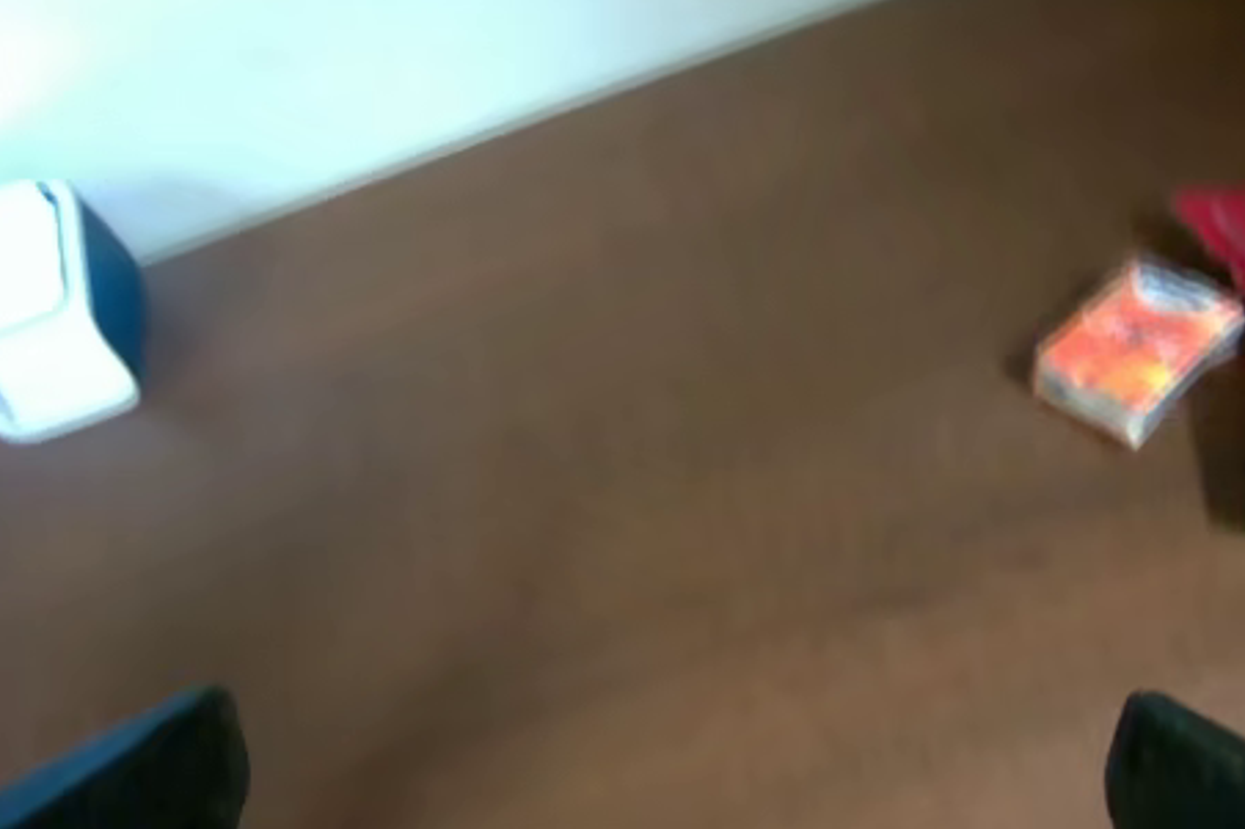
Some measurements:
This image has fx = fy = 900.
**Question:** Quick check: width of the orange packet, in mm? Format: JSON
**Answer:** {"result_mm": 59}

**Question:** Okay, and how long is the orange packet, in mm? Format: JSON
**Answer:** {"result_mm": 86}

